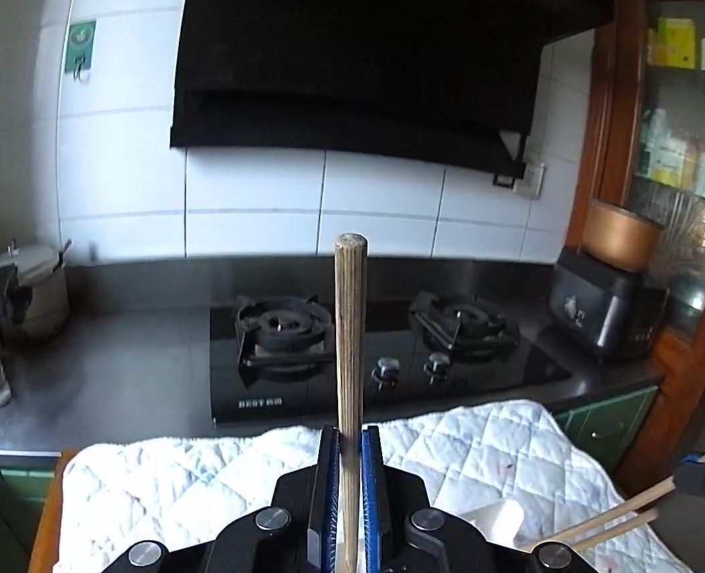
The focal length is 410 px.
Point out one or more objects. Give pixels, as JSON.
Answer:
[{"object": "wooden chopstick", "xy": [349, 330]}]

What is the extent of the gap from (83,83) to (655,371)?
1.597m

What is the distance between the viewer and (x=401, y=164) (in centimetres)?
101.7

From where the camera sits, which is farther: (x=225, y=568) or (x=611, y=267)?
(x=611, y=267)

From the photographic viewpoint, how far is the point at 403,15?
776 mm

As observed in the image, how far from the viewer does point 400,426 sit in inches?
22.62

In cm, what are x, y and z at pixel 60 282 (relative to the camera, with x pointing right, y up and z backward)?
(-62.6, 2.8, -72.4)

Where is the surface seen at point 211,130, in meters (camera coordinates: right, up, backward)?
(-0.296, 0.337, -0.795)

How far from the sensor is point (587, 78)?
107.5 cm

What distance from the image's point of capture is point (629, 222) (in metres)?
0.807

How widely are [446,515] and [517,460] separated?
53.3 cm

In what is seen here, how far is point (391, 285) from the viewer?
3.614 feet

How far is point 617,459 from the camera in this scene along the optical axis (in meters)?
0.953

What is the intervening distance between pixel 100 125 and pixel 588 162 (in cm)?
139.0

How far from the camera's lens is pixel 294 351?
0.759 metres

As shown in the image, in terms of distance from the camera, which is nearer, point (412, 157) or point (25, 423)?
point (25, 423)

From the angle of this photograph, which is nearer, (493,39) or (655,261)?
(493,39)

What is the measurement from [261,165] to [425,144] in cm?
39.1
